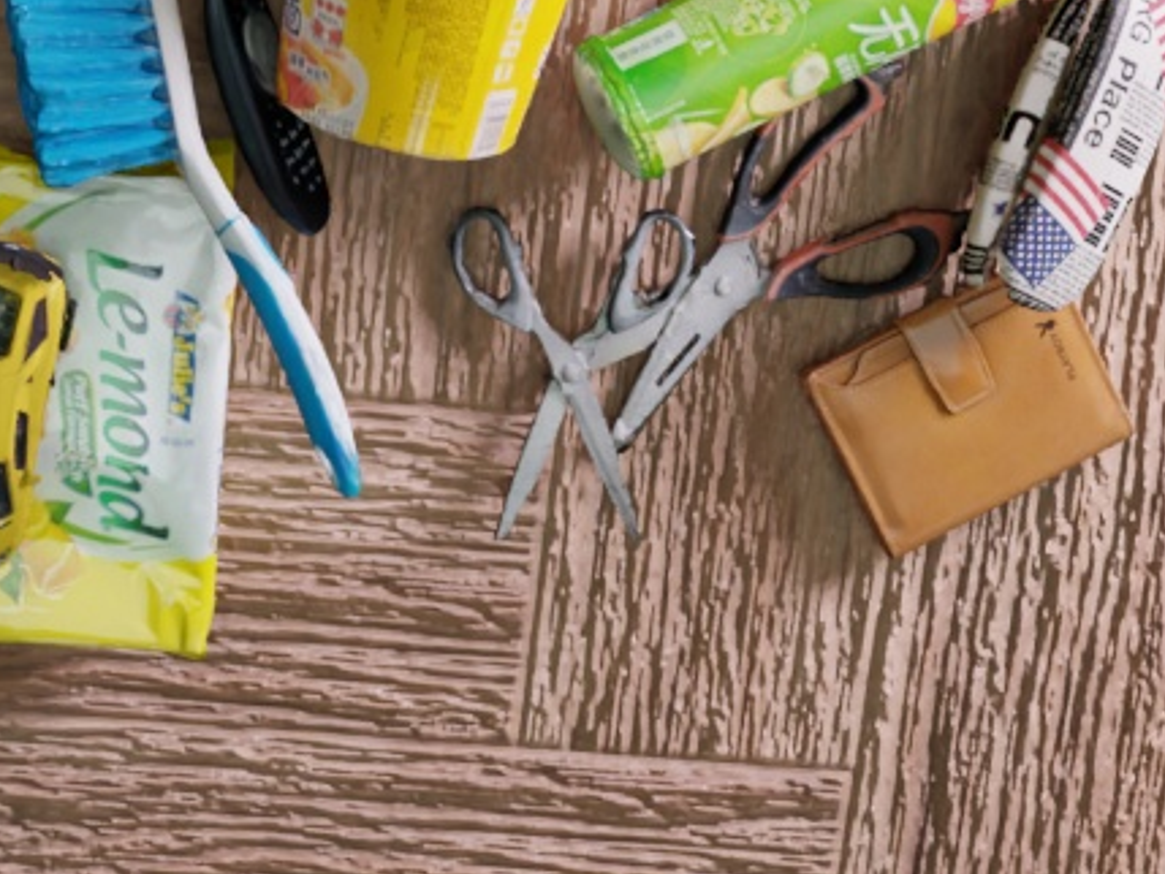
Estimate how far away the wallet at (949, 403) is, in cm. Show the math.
Opposite edges: (844, 466), (1092, 338)
Actual span across the view ≈ 13.1 cm
Span in pixels = √((1092 - 844)² + (466 - 338)²) = 279 px
Focal length ≈ 2490 px
Depth = focal length × actual span / span in pixels = 2490 × 13.1 / 279 = 116.9 cm
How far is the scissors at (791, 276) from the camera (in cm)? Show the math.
Opposite edges: (606, 418), (960, 222)
Actual span across the view ≈ 18.8 cm
Span in pixels = √((960 - 606)² + (418 - 222)²) = 405 px
Depth = focal length × actual span / span in pixels = 2490 × 18.8 / 405 = 115.6 cm
